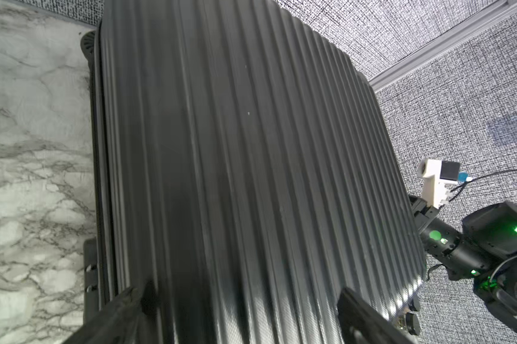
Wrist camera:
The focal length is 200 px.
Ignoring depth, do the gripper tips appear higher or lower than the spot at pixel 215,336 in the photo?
higher
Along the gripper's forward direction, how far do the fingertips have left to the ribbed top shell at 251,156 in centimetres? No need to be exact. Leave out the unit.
6
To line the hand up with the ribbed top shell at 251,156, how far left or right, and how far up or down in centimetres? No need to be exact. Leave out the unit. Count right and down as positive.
(1, -4)
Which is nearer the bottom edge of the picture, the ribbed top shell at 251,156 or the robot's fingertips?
the robot's fingertips
